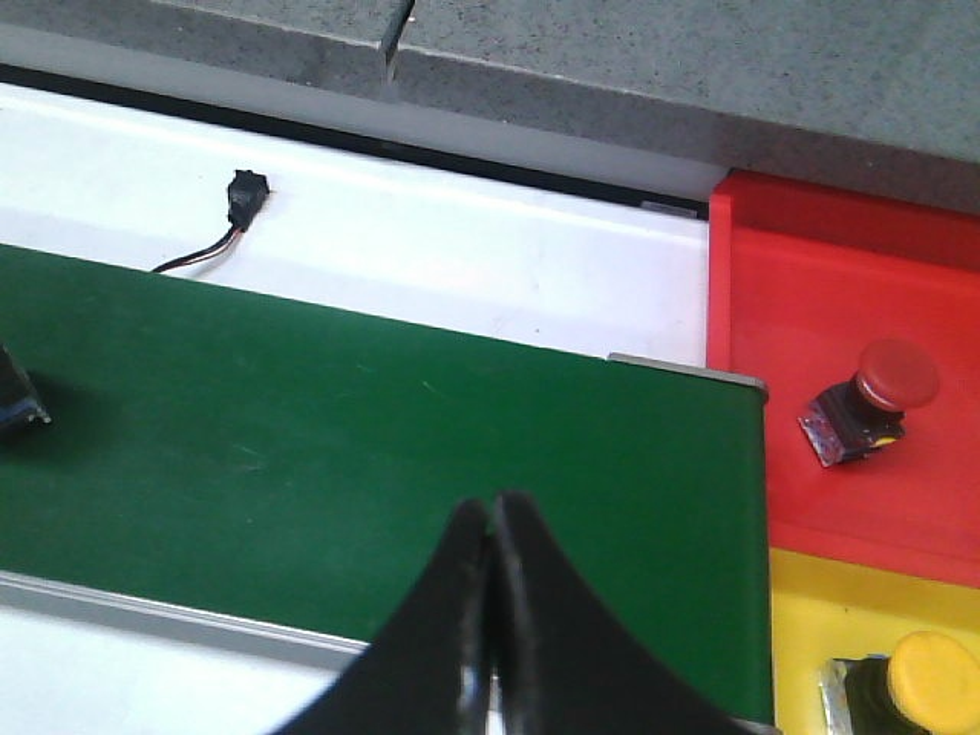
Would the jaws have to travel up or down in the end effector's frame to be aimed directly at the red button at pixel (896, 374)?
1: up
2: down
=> 2
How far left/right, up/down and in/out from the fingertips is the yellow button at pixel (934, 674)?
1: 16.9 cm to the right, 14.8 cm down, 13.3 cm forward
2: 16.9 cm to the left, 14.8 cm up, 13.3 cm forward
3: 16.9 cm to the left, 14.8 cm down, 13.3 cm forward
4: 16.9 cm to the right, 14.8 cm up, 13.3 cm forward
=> 1
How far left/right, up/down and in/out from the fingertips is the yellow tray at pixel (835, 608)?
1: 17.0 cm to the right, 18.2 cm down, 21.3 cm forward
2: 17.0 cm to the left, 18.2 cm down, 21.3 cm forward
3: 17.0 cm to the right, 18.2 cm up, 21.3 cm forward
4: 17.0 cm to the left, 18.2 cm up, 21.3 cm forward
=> 1
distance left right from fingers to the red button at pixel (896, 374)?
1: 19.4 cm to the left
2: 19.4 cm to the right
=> 2
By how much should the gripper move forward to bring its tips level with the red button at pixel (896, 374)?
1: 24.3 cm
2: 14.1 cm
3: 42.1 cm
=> 1
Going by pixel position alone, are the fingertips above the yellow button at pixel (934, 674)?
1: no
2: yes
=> 2
